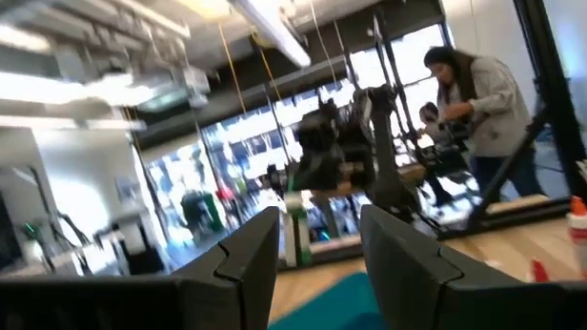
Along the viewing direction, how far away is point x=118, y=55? 384.6 centimeters
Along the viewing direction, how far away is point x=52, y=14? 298.5 centimeters
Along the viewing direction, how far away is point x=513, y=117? 182.2 centimeters
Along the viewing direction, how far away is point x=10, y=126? 362.1 centimeters
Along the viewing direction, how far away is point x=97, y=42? 355.1 centimeters
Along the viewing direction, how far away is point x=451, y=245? 66.0 centimeters
